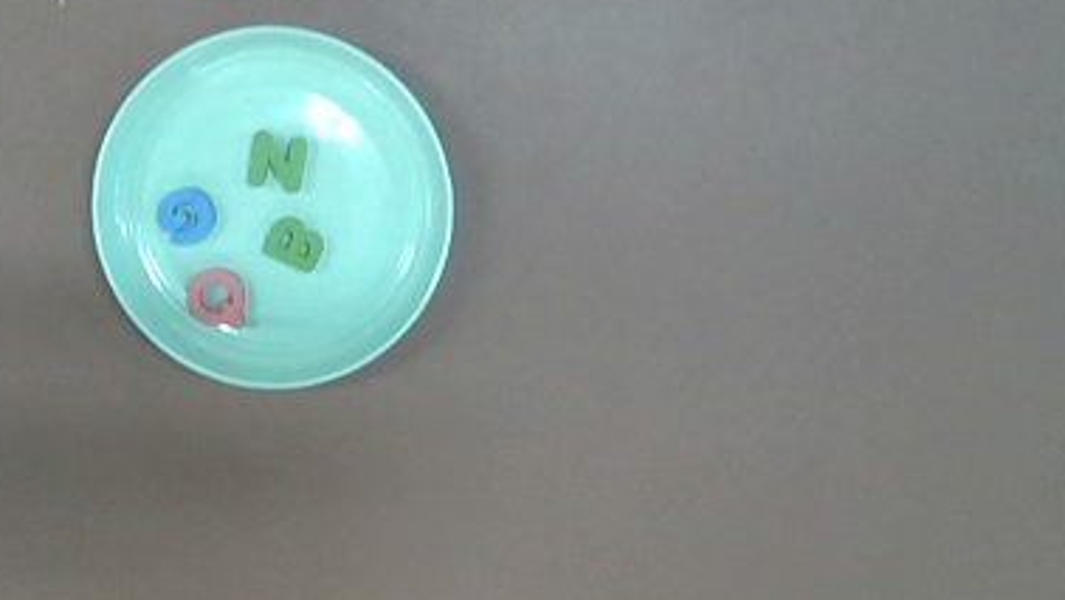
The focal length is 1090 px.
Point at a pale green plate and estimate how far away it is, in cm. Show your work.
Location: (271, 178)
Opposite edges: (94, 208), (452, 208)
Size in pixels = 452 - 94 = 358 px
True size ≈ 19.8 cm
Depth = focal length × true size / size in pixels = 1090 × 19.8 / 358 = 60.3 cm
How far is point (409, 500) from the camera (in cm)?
64.9
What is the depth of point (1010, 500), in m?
0.639
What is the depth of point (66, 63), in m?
0.612
